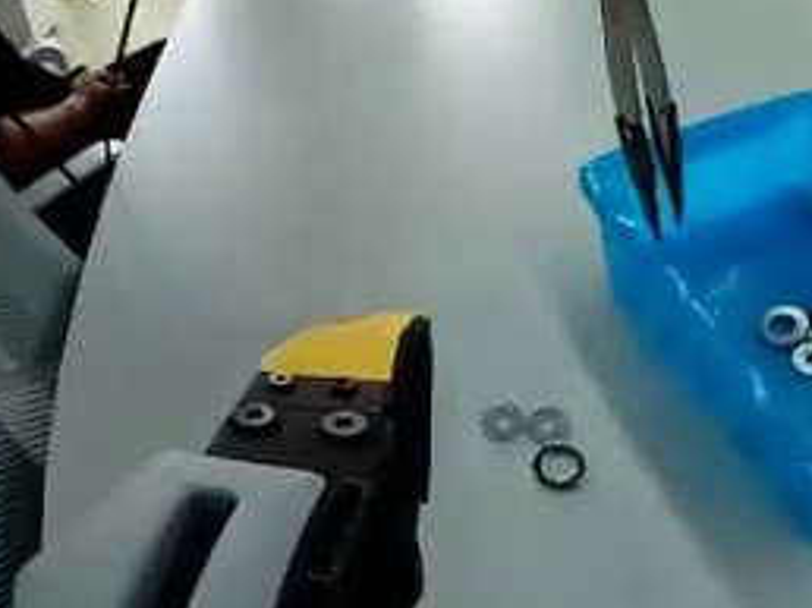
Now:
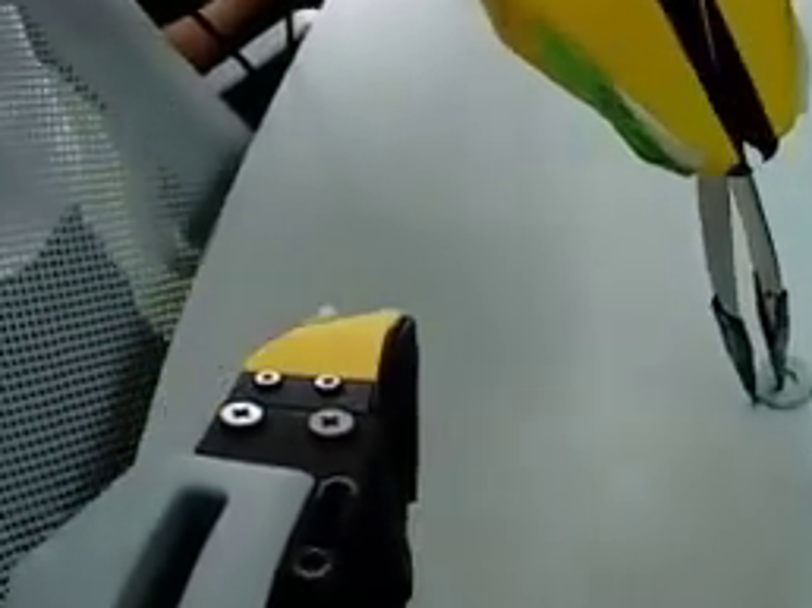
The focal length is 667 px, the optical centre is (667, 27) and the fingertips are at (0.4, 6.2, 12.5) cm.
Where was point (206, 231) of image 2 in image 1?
[58, 350]
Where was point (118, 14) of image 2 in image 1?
out of view
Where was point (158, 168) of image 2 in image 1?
out of view
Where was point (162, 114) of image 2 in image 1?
[5, 246]
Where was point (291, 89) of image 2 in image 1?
[112, 206]
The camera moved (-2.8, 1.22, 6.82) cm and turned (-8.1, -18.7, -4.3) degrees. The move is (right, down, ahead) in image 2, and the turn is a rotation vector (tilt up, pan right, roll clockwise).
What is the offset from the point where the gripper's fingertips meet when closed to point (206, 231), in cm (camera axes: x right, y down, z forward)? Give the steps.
Match in image 1: (58, 350)
Lens distortion: too large to triangulate
Depth by eye ≈ 22.8 cm
Right of the camera ≈ -20.0 cm
Down from the camera ≈ 8.8 cm
From the fingertips = (right, down, depth) − fingertips = (-20.0, 8.8, 22.8) − (0.4, 6.2, 12.5) = (-20.4, 2.6, 10.3) cm
Is that point where the fingertips would close? no
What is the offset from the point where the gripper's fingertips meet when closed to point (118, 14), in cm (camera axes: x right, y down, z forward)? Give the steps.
Match in image 1: out of view, so can't triangulate
Depth by eye ≈ 21.8 cm
Right of the camera ≈ -24.0 cm
Down from the camera ≈ -0.6 cm
From the fingertips = (right, down, depth) − fingertips = (-24.0, -0.6, 21.8) − (0.4, 6.2, 12.5) = (-24.4, -6.8, 9.3) cm
Is that point where the fingertips would close? no
